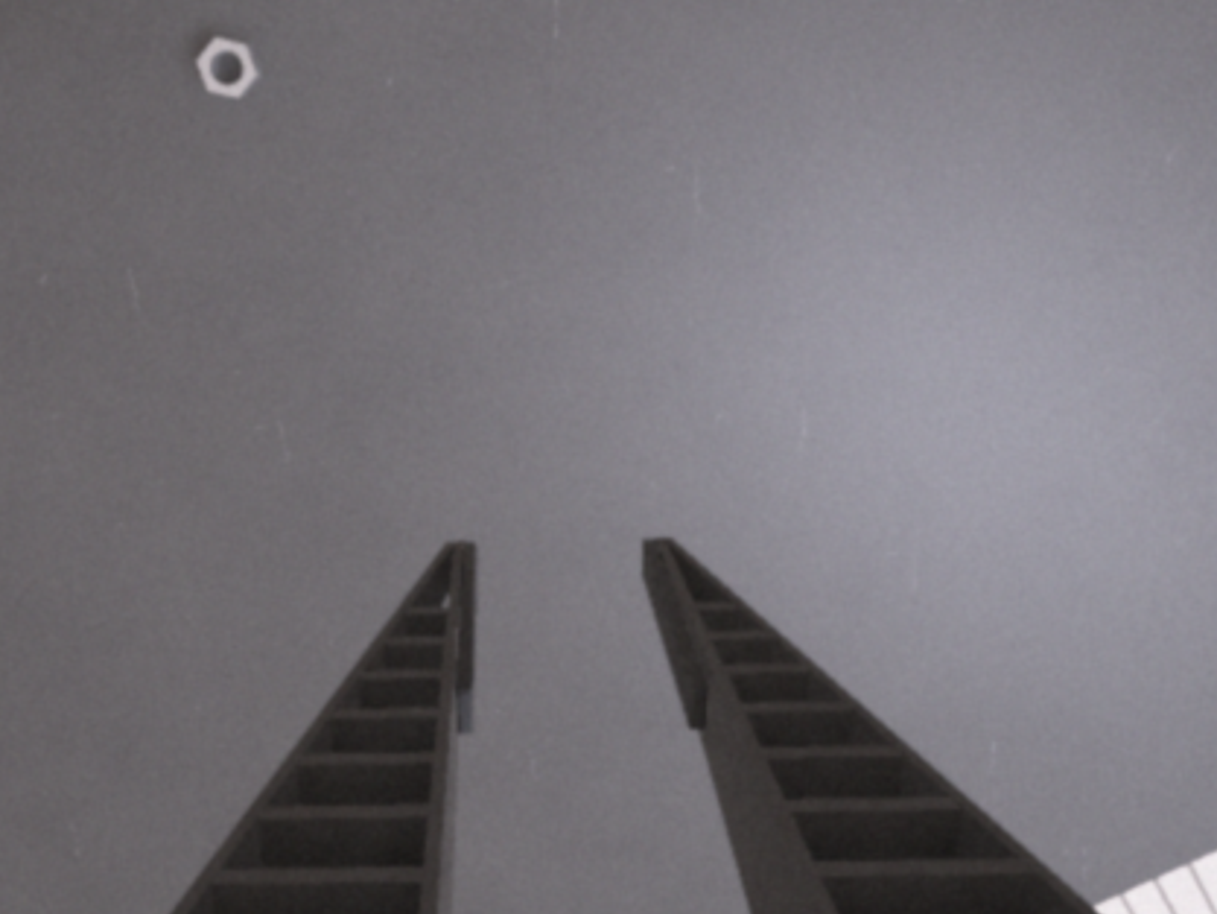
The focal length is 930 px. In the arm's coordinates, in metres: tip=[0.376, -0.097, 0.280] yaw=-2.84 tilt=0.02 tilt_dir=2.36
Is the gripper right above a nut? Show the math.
Nut: at (217, 80)
Spot straight below the gripper: (510, 259)
Error right in the image ≈ -0.109 m
Error up in the image ≈ 0.074 m
Image right, in the arm's axes = (cos(yaw), sin(yaw)) = (cos(-2.84), sin(-2.84)) = (-0.955, -0.297)
Image up, in the arm's axes = (-sin(yaw), cos(yaw)) = (0.297, -0.955)
Move = error right × image right + error up × image up = -0.109 × (-0.955, -0.297) + 0.074 × (0.297, -0.955) = (0.126, -0.038) m
Target = tip + move = (0.376, -0.097) + (0.126, -0.038) = (0.502, -0.135) m
Distance to move = √(0.126² + (-0.038)²) = 0.132 m
Lined up (within 0.02 m)? 0.132 ≥ 0.02, so no
